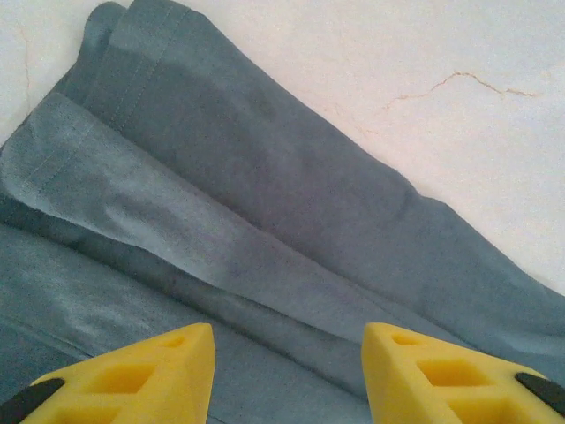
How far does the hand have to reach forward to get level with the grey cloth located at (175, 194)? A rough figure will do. 94mm
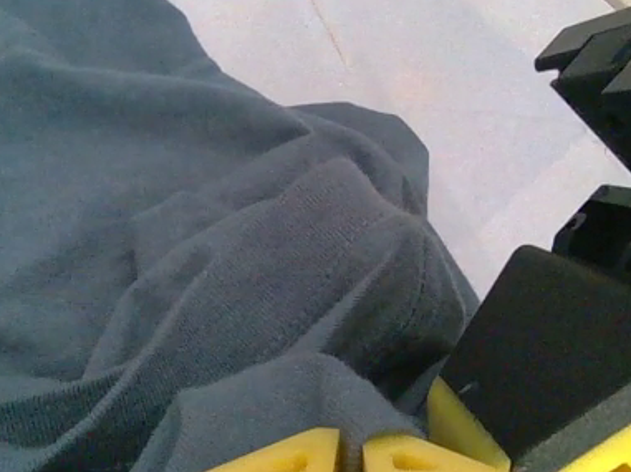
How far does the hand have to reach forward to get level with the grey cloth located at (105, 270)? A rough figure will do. 87mm
